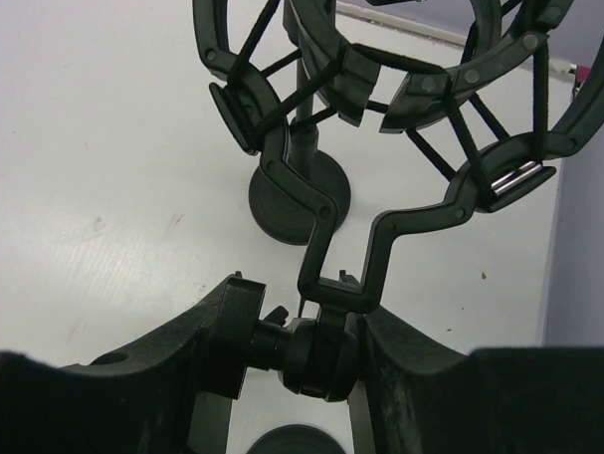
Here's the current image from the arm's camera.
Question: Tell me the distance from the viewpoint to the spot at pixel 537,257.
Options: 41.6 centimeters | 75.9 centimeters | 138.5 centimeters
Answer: 41.6 centimeters

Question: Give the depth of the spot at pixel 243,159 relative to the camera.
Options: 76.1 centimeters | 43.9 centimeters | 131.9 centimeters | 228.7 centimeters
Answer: 43.9 centimeters

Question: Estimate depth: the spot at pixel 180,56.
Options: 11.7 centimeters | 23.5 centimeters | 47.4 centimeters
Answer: 47.4 centimeters

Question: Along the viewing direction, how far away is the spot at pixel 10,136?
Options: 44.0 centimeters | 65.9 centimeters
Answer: 44.0 centimeters

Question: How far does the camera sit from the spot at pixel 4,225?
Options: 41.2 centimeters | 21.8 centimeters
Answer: 41.2 centimeters

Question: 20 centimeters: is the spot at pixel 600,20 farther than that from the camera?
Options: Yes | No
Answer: Yes

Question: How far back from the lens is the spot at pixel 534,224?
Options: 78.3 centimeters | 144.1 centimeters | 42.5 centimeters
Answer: 42.5 centimeters

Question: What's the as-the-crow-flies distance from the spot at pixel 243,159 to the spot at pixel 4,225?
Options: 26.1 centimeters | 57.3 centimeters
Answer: 26.1 centimeters

